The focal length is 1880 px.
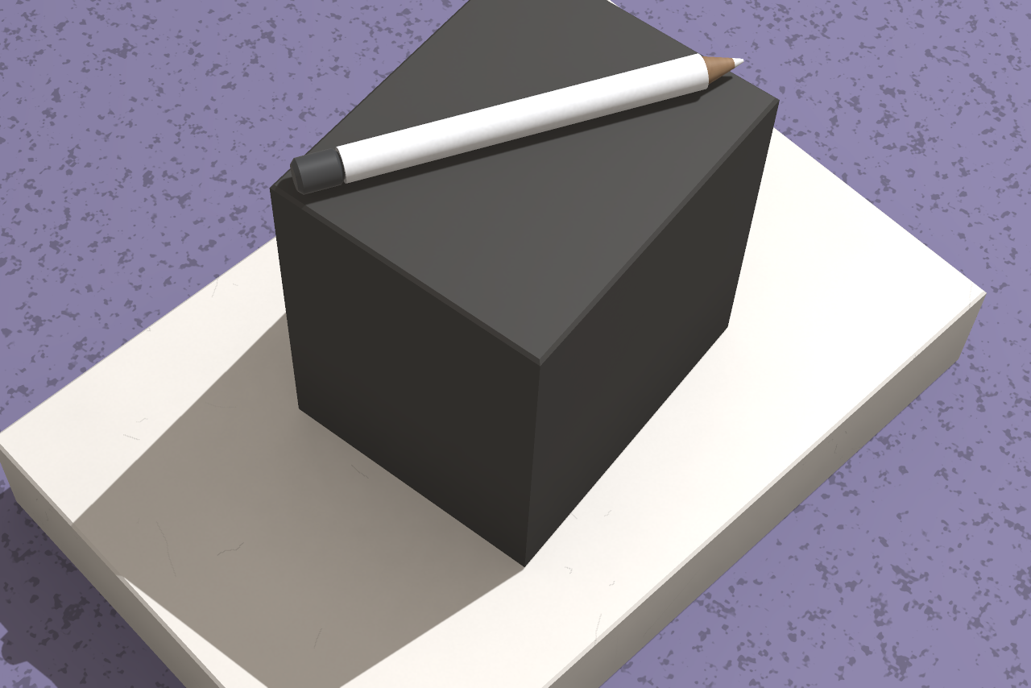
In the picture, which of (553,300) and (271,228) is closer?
(553,300)

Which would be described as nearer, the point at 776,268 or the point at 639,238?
the point at 639,238

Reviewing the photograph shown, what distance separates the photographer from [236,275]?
1.590 ft

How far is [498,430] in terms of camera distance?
1.307ft

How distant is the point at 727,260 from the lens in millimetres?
442

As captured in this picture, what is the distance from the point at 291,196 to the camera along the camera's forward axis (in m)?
0.385

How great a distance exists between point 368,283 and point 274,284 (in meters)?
0.099

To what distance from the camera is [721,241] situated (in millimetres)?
428

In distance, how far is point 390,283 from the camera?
38.3cm

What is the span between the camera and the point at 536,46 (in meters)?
0.409

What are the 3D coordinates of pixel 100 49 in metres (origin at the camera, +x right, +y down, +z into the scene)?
(-0.125, -0.089, 0.569)

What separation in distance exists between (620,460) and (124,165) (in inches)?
7.17

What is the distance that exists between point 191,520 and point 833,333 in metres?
0.168

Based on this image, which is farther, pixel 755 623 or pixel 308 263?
pixel 755 623

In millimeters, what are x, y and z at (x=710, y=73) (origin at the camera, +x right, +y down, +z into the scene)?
(41, -57, 399)

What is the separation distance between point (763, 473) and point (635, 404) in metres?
0.039

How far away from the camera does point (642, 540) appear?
1.467 feet
